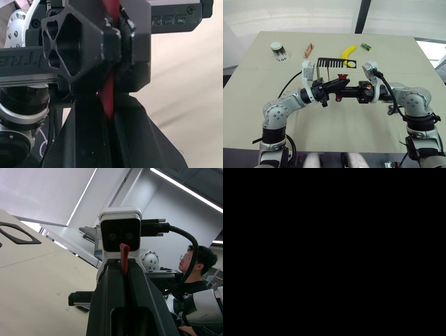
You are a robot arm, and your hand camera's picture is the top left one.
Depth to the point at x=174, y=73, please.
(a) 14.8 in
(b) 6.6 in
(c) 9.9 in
a
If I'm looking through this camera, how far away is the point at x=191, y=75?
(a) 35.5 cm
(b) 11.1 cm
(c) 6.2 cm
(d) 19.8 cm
a
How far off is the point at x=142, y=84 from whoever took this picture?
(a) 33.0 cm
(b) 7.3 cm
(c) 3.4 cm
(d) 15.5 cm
b
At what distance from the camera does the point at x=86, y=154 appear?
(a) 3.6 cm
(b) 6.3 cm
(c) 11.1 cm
b
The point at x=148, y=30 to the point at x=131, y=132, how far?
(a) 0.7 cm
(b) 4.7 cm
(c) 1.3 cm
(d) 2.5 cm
d
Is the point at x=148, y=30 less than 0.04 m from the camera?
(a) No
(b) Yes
a
